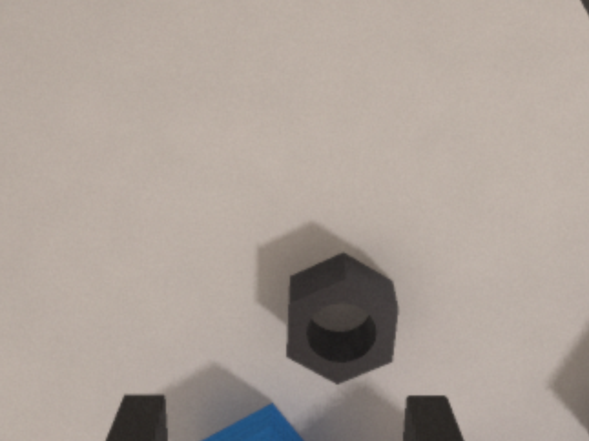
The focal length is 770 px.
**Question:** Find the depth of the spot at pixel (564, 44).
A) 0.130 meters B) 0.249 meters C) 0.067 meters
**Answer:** B) 0.249 meters

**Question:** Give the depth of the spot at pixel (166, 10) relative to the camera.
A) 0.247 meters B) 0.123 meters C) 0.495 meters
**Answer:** A) 0.247 meters

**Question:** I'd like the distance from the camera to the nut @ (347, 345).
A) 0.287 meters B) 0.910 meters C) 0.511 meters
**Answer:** A) 0.287 meters

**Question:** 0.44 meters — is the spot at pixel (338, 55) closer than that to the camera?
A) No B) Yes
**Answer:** B) Yes

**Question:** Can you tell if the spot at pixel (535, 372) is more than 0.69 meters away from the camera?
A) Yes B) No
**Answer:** B) No

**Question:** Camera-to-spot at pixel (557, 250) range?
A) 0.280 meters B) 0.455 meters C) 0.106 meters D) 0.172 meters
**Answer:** A) 0.280 meters

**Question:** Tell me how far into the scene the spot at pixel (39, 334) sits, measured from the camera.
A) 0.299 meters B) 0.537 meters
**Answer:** A) 0.299 meters

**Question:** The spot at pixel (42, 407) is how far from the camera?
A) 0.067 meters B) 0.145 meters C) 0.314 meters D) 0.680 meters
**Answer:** C) 0.314 meters

